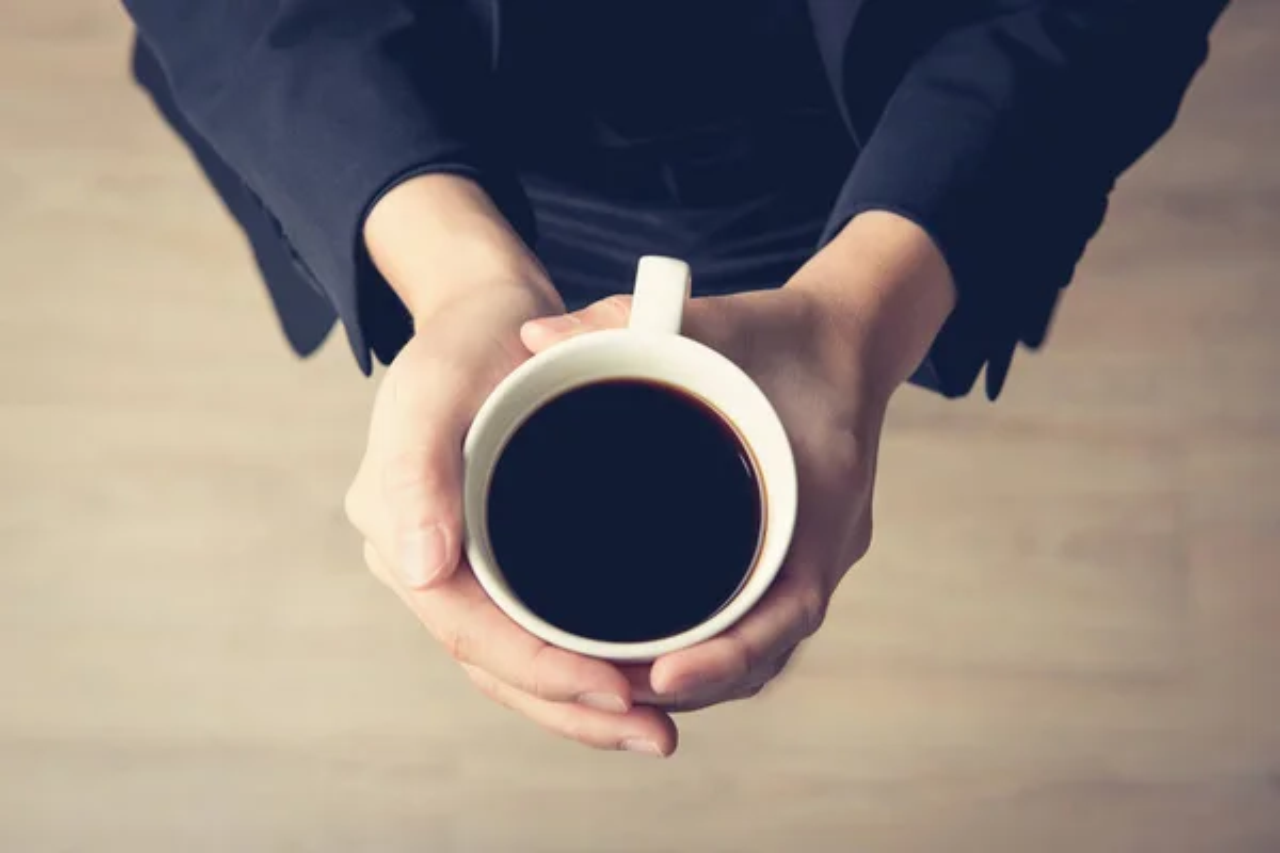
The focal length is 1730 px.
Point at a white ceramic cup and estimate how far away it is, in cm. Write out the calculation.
Position in the image: (660, 367)
Edge pixels: (587, 653), (677, 261)
Size in pixels = √((677 - 587)² + (653 - 261)²) = 402 px
Physical size ≈ 10.4 cm
Distance = focal length · physical size / size in pixels = 1730 · 10.4 / 402 = 44.8 cm
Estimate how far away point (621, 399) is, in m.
0.47
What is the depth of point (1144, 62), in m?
0.56
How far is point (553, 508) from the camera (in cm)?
47.0
